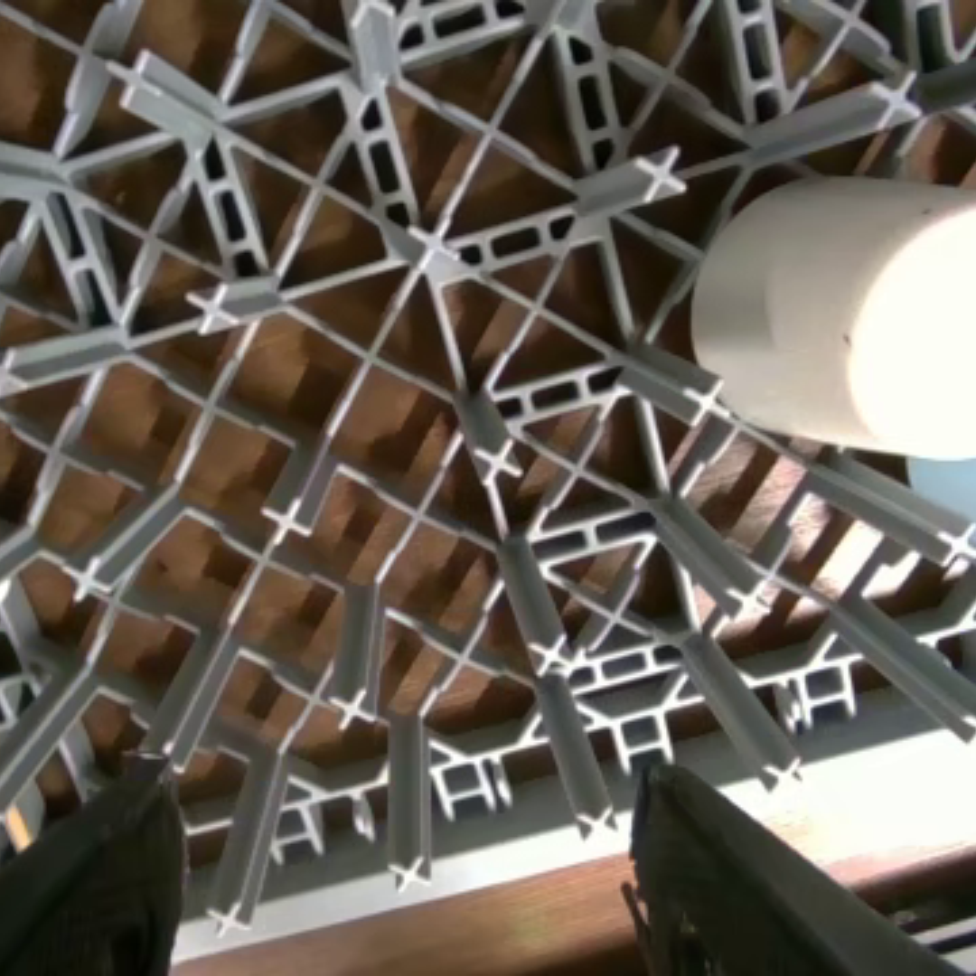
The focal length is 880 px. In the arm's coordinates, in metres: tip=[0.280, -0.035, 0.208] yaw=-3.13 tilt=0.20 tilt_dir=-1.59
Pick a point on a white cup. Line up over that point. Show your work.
White cup: at (896, 310)
Spot straight below the gripper: (409, 445)
Error right in the picture ≈ 0.106 m
Error up in the picture ≈ 0.050 m
Picture right, in the arm's axes = (cos(yaw), sin(yaw)) = (cos(-3.13), sin(-3.13)) = (-1.000, -0.012)
Picture up, in the arm's axes = (-sin(yaw), cos(yaw)) = (0.012, -1.000)
Move = error right × picture right + error up × picture up = 0.106 × (-1.000, -0.012) + 0.050 × (0.012, -1.000) = (-0.105, -0.051) m
Goal = tip + move = (0.280, -0.035) + (-0.105, -0.051) = (0.175, -0.086) m
Length of the move = √((-0.105)² + (-0.051)²) = 0.117 m
Lined up before the move (within 0.02 m)? 0.117 ≥ 0.02, so no
